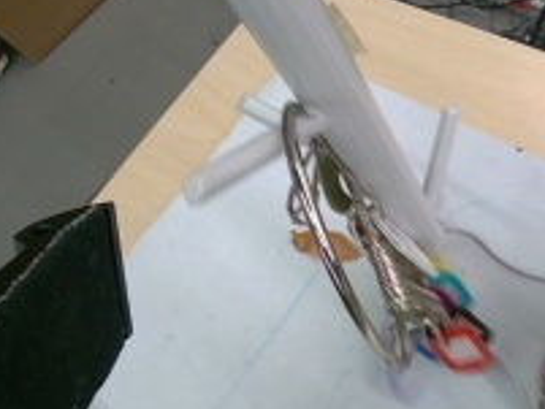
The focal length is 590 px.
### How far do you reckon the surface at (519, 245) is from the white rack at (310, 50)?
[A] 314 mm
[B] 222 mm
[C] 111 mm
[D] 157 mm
B

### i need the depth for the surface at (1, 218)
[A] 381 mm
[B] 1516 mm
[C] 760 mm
B

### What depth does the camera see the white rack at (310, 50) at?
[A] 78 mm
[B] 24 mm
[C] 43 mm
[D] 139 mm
D

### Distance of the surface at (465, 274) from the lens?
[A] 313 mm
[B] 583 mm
A

